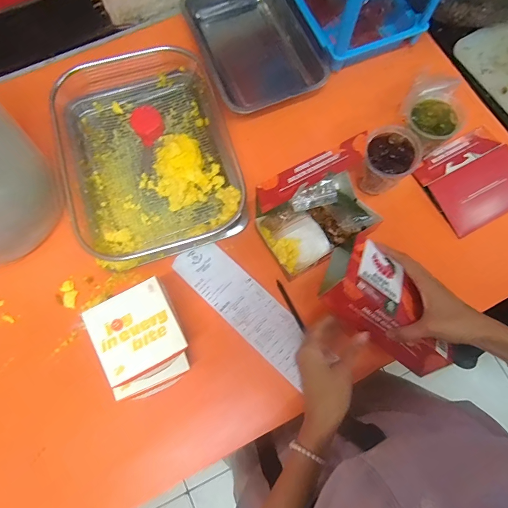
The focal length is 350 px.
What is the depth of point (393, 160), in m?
0.561
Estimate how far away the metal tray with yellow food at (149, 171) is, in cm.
62.0
